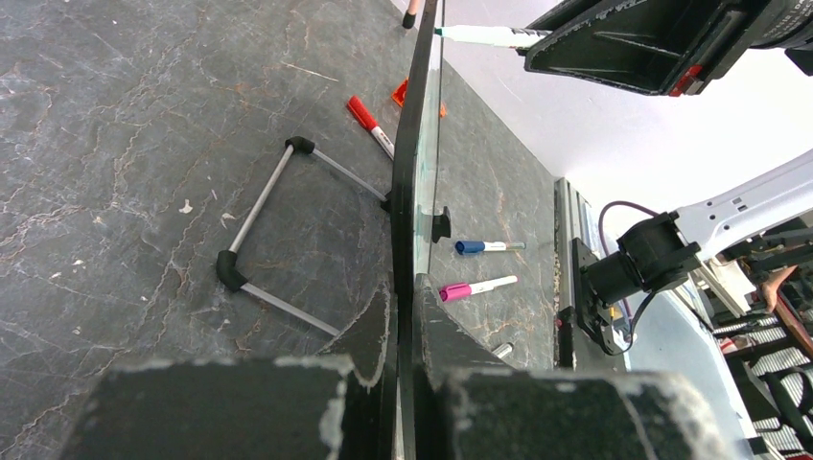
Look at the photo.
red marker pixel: (370, 124)
